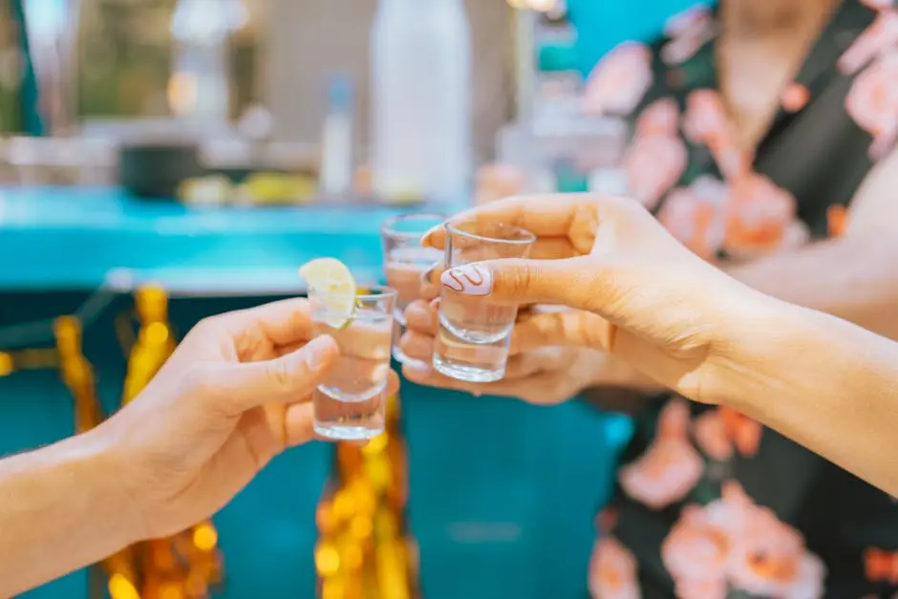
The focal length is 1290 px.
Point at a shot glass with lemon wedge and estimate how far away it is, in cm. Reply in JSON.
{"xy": [356, 346], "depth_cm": 52.1}
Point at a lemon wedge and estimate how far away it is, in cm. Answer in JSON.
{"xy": [331, 289], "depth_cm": 51.4}
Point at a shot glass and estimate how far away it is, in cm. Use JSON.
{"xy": [475, 314], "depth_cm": 50.5}
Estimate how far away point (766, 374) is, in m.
0.461
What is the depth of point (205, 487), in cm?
53.5
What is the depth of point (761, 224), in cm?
66.5
